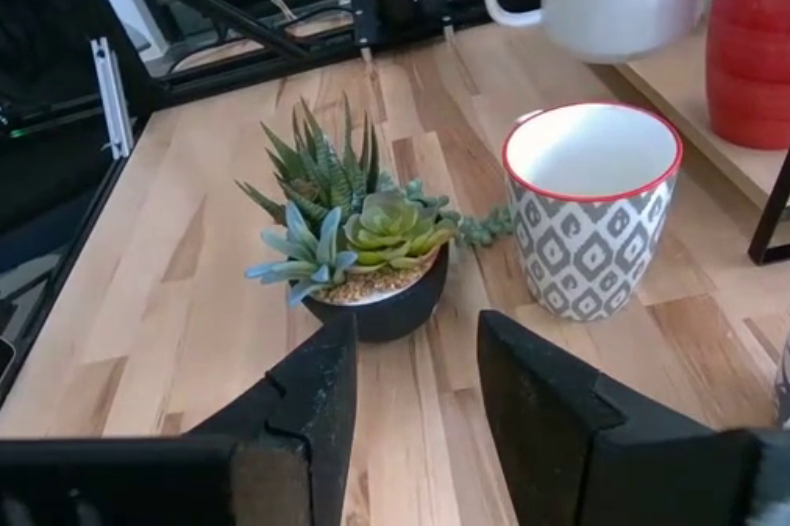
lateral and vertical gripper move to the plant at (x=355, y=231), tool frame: 2 cm to the left, then 4 cm down
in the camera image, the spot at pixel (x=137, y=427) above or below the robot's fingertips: below
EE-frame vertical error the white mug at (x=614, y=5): 8 cm up
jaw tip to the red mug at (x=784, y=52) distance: 28 cm
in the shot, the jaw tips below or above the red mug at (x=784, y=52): below
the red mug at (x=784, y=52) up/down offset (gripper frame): 6 cm up
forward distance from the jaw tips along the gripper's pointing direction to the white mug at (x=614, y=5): 23 cm
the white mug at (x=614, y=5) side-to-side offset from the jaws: 13 cm to the right
